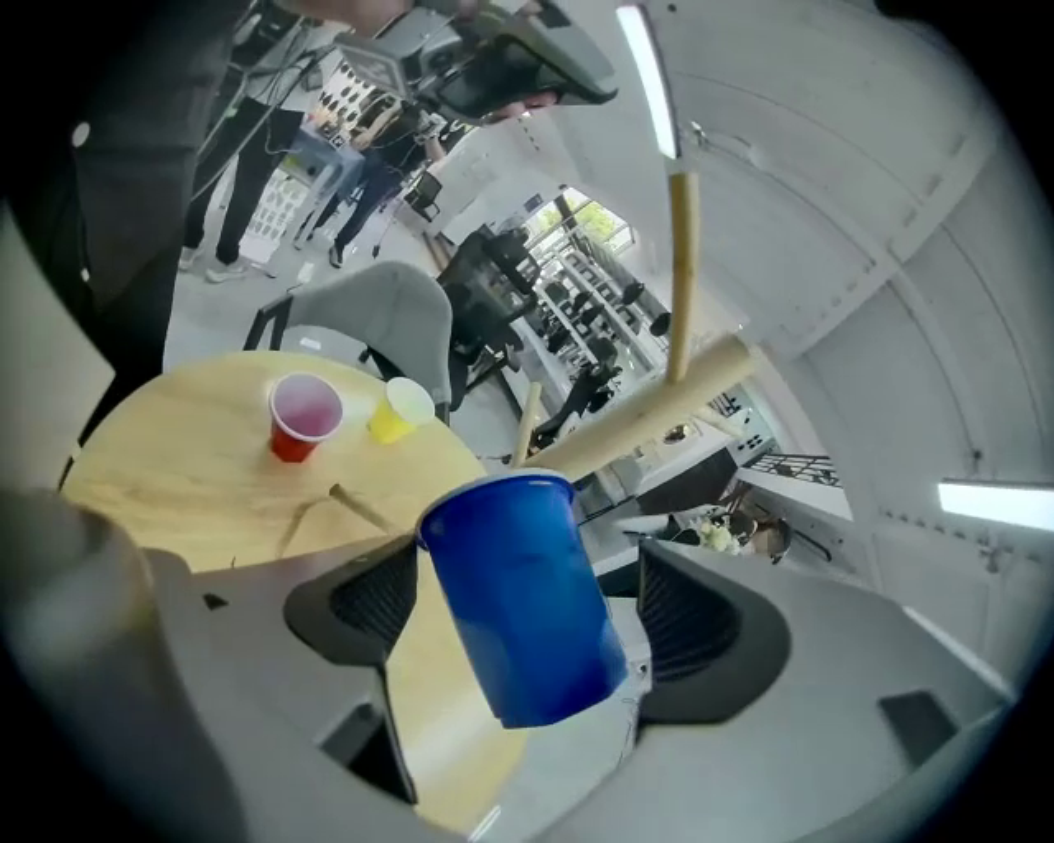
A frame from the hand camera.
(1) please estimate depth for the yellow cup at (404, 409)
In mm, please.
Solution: Its depth is about 299 mm.
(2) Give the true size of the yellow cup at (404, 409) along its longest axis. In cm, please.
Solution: About 9.6 cm, I think.
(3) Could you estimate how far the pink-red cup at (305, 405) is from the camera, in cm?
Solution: I'd estimate 22.4 cm.
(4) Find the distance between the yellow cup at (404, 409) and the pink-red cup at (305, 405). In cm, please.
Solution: I'd say 11.7 cm.
